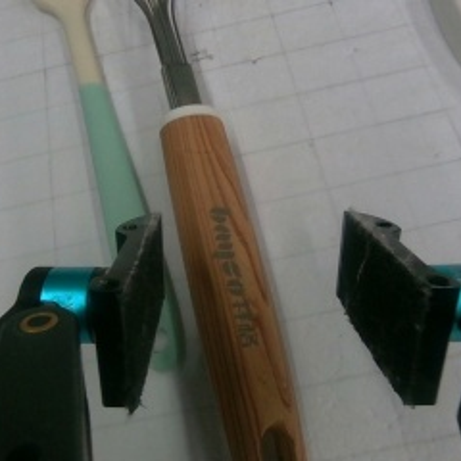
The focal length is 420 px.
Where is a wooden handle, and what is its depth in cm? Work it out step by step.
Location: (235, 317)
Endpoints: (193, 300), (266, 282)
Apparent size = √((266 - 193)² + (300 - 282)²) = 75 px
Real size ≈ 2.1 cm
Distance from the camera = focal length · real size / apparent size = 420 · 2.1 / 75 = 11.8 cm
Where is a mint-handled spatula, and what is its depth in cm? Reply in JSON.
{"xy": [123, 206], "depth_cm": 14.2}
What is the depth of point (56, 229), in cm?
14.6
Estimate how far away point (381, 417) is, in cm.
11.6
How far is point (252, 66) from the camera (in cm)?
15.9
